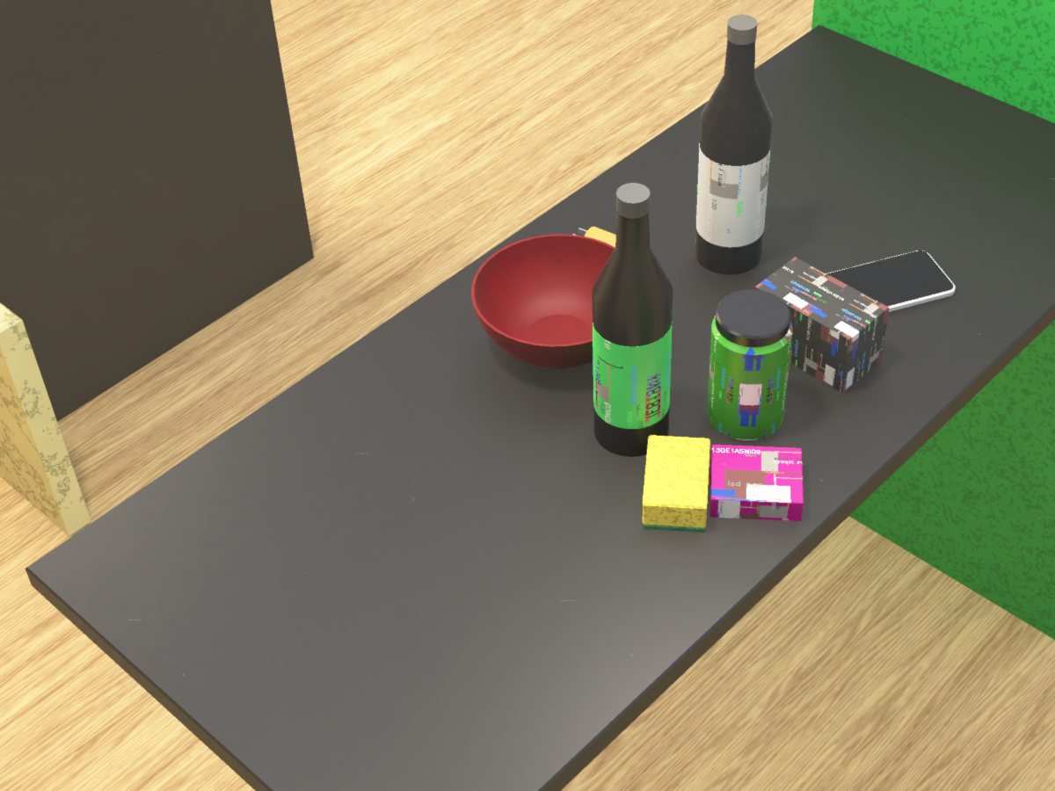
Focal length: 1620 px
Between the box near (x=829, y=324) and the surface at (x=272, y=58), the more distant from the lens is the surface at (x=272, y=58).
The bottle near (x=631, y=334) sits 1.51 meters from the camera.
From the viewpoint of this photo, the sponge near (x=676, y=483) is 1.55 meters away.
